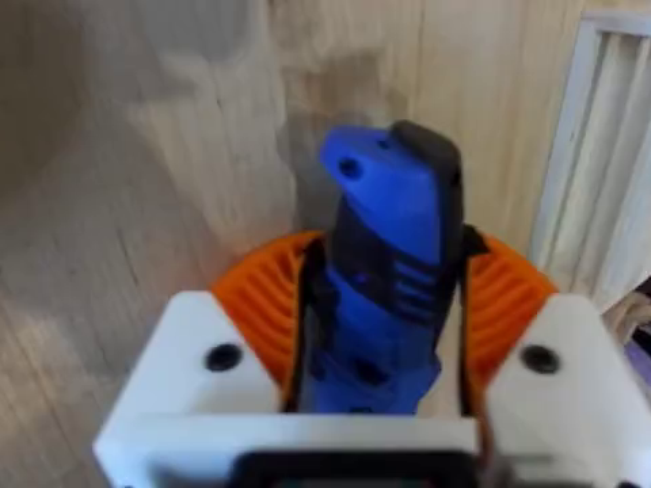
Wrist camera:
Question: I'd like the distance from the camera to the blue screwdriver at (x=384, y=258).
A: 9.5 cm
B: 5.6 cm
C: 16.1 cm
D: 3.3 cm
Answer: C: 16.1 cm

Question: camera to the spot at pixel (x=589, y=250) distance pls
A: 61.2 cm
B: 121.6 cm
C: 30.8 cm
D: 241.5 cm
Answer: C: 30.8 cm

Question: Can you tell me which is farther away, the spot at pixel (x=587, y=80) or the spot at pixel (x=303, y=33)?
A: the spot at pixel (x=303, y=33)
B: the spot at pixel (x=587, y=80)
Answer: B: the spot at pixel (x=587, y=80)

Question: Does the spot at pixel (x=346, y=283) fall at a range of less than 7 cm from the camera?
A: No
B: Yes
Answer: A: No

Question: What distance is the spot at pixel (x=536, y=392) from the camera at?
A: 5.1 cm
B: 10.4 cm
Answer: B: 10.4 cm

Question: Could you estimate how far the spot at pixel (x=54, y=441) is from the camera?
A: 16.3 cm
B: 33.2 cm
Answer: A: 16.3 cm

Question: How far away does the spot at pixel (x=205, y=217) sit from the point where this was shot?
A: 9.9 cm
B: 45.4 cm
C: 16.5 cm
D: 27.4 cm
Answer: C: 16.5 cm

